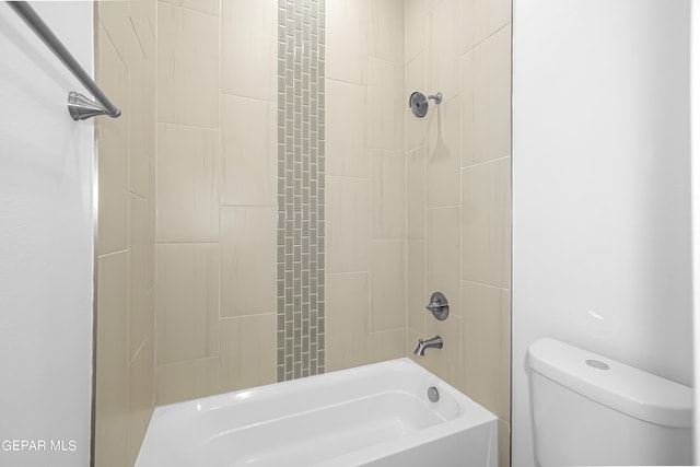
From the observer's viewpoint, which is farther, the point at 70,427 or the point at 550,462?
the point at 550,462

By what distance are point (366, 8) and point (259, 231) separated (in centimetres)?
130

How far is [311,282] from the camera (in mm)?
1503

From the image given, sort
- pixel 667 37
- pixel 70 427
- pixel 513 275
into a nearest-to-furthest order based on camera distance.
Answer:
pixel 70 427, pixel 667 37, pixel 513 275

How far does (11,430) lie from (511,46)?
154 cm

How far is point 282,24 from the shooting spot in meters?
1.42

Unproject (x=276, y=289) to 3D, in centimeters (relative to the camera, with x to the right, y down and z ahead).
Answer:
(-35, 27, 143)

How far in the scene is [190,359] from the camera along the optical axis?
4.25 ft

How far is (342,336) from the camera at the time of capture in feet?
5.17

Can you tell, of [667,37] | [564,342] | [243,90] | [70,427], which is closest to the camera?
[70,427]

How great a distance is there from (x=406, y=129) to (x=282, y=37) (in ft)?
2.54

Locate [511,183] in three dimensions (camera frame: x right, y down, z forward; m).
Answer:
(0.58, -0.18, 1.08)

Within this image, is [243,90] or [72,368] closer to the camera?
[72,368]

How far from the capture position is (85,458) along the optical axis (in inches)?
23.1

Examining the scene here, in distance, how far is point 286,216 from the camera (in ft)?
4.76

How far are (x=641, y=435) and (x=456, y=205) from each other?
92cm

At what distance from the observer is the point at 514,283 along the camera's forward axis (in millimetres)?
1071

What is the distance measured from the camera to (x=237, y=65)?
4.42 feet

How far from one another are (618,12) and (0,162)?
1.29m

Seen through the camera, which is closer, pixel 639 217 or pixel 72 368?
pixel 72 368

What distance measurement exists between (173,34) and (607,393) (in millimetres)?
1850

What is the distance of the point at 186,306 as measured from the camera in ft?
4.20

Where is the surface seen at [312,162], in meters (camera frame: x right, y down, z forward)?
(-0.19, -0.36, 1.50)
